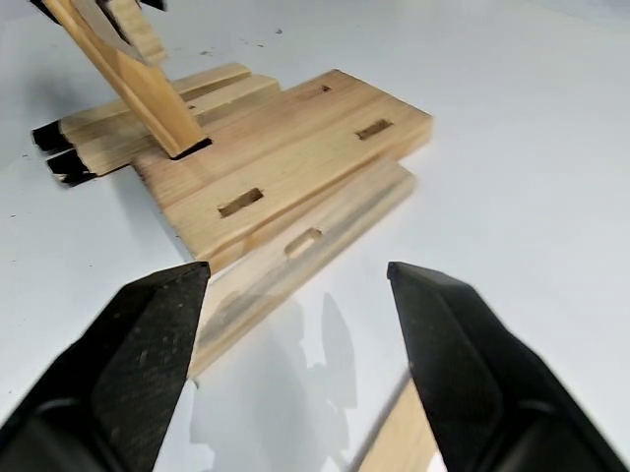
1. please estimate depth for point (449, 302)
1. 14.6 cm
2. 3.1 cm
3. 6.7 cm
3
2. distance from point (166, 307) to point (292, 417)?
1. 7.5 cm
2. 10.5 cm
2
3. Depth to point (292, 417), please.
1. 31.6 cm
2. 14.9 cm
2
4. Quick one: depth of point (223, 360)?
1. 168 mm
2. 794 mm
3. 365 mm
1
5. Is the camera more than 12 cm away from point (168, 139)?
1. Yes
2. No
1
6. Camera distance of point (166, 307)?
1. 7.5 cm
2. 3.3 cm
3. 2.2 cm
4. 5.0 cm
1
